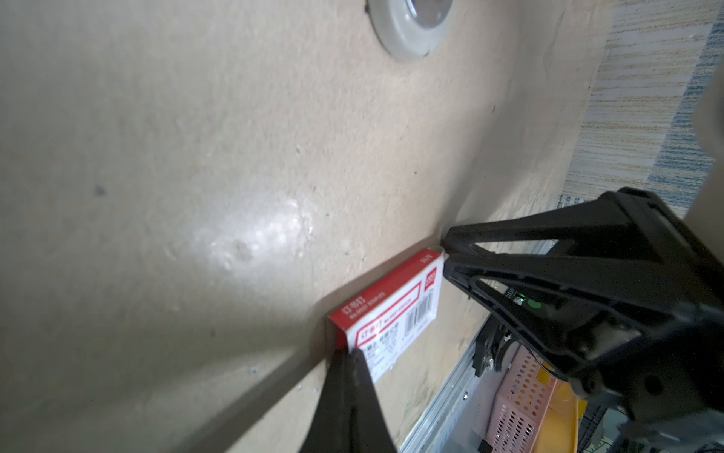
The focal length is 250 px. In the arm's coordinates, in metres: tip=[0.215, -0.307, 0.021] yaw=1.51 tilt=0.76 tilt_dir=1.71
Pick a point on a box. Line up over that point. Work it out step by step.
Box: at (380, 321)
Spot straight below the gripper: (328, 349)
Gap right in the image ≈ 0.017 m
Gap up in the image ≈ 0.009 m
Image right, in the arm's axes = (cos(yaw), sin(yaw)) = (cos(1.51), sin(1.51)) = (0.061, 0.998)
Image up, in the arm's axes = (-sin(yaw), cos(yaw)) = (-0.998, 0.061)
Move = gap right × image right + gap up × image up = 0.017 × (0.061, 0.998) + 0.009 × (-0.998, 0.061) = (-0.008, 0.018) m
Target = tip + move = (0.215, -0.307) + (-0.008, 0.018) = (0.207, -0.289) m
Length of the move = √((-0.008)² + 0.018²) = 0.01970 m
Lined up before the move (within 0.02 m)? 0.01970 < 0.02, so yes
